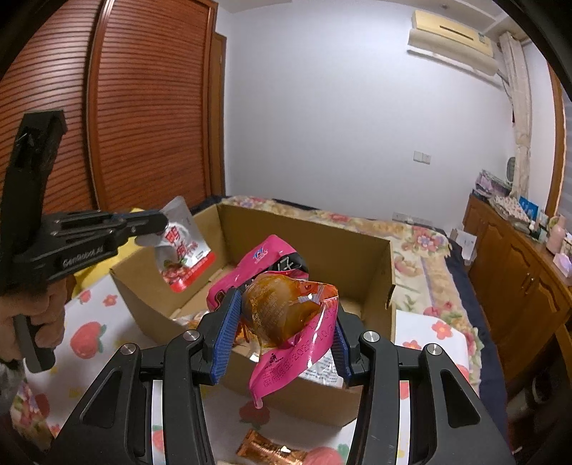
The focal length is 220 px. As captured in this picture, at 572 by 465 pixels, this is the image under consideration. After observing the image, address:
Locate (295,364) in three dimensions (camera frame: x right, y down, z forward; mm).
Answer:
(6, 46, 71)

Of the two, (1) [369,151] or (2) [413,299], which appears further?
(1) [369,151]

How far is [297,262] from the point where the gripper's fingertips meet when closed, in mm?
24

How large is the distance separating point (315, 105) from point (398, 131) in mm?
777

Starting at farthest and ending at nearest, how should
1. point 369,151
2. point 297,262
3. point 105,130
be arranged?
point 369,151, point 105,130, point 297,262

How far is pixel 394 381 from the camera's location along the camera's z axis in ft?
0.163

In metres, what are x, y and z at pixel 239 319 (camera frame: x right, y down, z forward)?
(-0.021, 0.042, 0.106)

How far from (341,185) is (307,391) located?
2013 mm

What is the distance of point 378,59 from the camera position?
1.291m

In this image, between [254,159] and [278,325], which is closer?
[278,325]

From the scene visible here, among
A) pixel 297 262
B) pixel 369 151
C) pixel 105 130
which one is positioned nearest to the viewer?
pixel 297 262

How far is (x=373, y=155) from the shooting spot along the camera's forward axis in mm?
1728

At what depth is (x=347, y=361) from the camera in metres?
0.066

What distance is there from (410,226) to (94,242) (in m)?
1.402

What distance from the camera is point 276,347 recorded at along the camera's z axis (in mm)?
84

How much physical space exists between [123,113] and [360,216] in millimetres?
2025

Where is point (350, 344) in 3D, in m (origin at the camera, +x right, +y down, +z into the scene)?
(0.025, 0.039, 0.070)

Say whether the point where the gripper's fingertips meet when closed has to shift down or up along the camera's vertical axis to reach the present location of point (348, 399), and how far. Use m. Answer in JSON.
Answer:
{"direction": "down", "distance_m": 0.079}

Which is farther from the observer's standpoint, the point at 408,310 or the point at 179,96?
the point at 179,96

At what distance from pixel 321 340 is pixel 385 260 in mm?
234

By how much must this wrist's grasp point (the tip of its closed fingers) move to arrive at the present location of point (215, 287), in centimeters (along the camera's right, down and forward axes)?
(-4.7, -0.1, 1.9)

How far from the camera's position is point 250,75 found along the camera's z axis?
173.5cm

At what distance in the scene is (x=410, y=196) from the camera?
1761mm

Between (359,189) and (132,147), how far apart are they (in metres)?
1.817

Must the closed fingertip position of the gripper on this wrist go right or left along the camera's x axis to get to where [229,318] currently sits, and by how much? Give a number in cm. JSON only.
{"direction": "left", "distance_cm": 2.3}

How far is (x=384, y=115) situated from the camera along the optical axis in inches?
60.15

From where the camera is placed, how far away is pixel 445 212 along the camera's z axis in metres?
1.666
